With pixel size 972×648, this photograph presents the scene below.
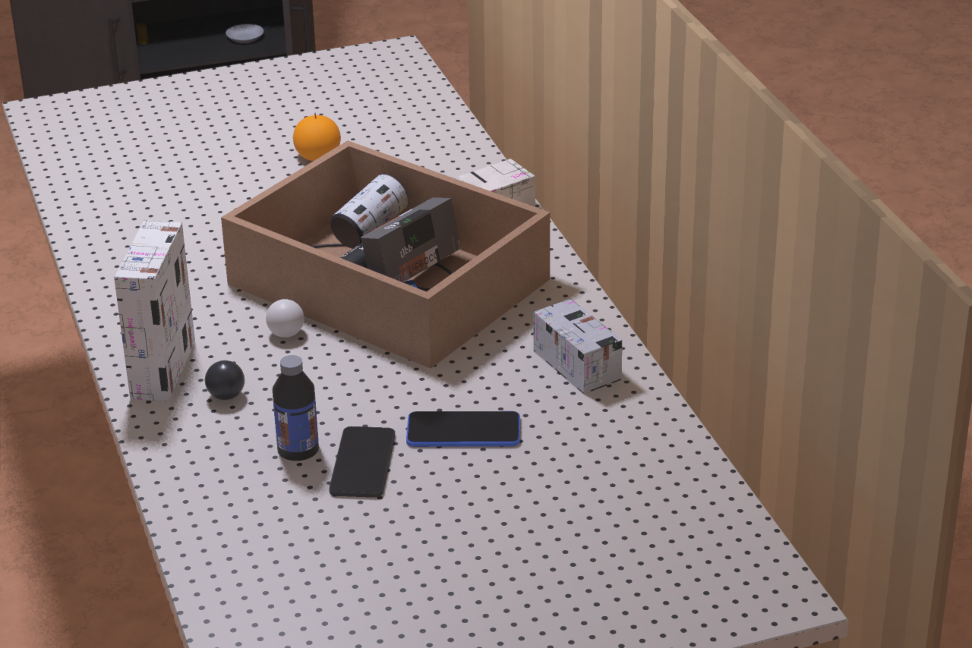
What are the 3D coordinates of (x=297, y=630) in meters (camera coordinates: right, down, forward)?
(-0.232, 0.378, 2.628)

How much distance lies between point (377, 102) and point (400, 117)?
2.92 inches

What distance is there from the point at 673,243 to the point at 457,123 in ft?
2.06

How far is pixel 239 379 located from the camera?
9.909ft

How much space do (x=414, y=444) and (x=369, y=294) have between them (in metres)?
0.28

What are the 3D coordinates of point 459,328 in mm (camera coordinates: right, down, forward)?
(-40, 7, 3131)

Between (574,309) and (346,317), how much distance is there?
13.46 inches

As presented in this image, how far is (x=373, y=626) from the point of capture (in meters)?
2.63

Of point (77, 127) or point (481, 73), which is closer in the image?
point (77, 127)

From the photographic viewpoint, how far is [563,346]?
3.05 metres

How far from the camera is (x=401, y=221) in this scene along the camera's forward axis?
3.24 meters

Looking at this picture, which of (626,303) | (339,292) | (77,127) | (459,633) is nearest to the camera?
(459,633)

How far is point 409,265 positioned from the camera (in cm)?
324.1

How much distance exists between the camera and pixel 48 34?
4.81m

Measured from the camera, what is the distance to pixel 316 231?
3.43m

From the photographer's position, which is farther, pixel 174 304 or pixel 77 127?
pixel 77 127

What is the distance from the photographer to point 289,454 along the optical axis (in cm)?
291.6

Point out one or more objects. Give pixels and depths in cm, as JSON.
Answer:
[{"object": "phone", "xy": [463, 429], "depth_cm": 296.2}]
